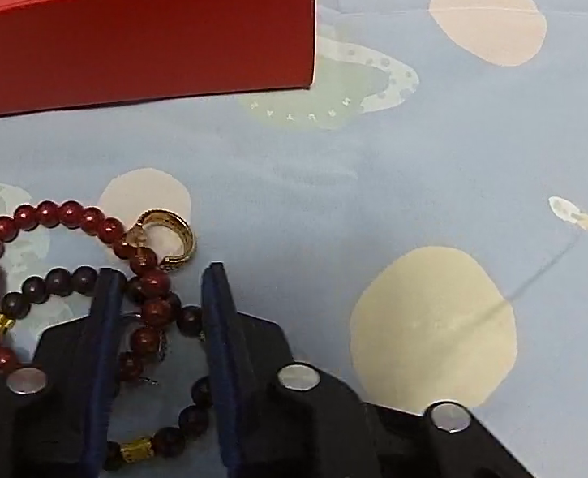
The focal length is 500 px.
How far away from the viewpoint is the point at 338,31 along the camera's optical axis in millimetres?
164

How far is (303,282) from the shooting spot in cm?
13.4

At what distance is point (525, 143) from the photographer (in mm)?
149

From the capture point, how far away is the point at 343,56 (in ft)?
0.525

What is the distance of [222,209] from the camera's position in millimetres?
141

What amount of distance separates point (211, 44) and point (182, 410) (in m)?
0.098

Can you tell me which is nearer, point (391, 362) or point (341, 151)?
point (391, 362)

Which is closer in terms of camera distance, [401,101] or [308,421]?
[308,421]

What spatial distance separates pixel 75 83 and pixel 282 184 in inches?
2.80

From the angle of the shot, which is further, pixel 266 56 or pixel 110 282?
pixel 266 56

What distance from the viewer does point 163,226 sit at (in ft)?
0.456

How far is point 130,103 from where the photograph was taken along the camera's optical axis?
0.154m

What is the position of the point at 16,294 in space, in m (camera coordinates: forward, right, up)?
(0.128, -0.078, -0.018)

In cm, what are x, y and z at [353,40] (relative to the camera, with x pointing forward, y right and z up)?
(16.2, 2.2, 6.6)

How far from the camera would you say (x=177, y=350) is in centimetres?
12.8

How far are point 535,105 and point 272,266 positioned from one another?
10.4 cm

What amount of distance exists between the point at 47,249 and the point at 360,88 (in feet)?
0.359

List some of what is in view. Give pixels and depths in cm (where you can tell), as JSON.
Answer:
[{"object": "light blue planet-print sheet", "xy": [523, 119], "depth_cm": 15.2}, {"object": "red box", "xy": [77, 53], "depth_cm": 12.7}, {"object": "gold ring", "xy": [172, 236]}]
